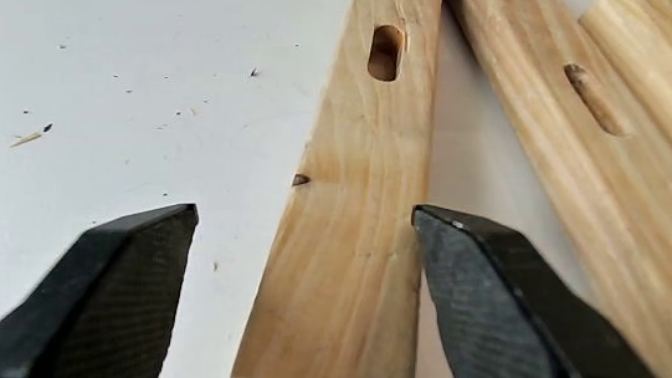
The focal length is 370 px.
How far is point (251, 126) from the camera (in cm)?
13.4
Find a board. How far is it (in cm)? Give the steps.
Location: (612, 175)
Endpoints: (545, 186), (659, 129)
Apparent size = √((659 - 545)² + (186 - 129)²) = 127 px
True size ≈ 3.8 cm
Depth = focal length × true size / apparent size = 370 × 3.8 / 127 = 11.1 cm
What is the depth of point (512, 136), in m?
0.135
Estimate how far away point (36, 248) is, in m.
0.105
